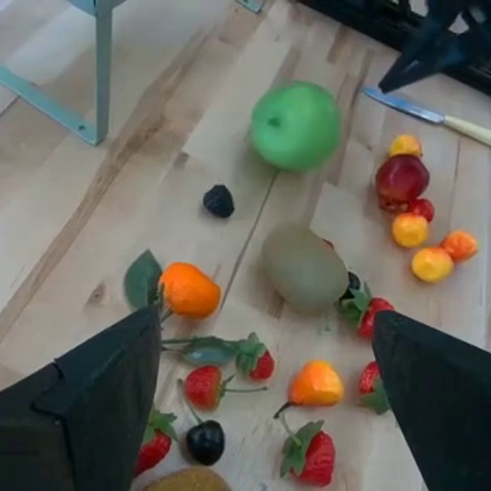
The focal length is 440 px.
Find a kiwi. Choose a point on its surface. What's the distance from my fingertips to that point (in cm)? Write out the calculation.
Where the fingertips would meet: at (269, 327), depth ≈ 11.0 cm
Kiwi: at (304, 266), depth ≈ 31.9 cm
Ahead = object depth - fingertip depth = 31.9 - 11.0 = 20.9 cm
Right of the fingertips ≈ 4.5 cm
Down from the fingertips ≈ -0.7 cm
Total distance = √(ahead² + right² + down²) = √(20.9² + 4.5² + (-0.7)²) = 21.4 cm
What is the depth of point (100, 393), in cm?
7.0
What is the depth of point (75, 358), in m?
0.078
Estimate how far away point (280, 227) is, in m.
0.379
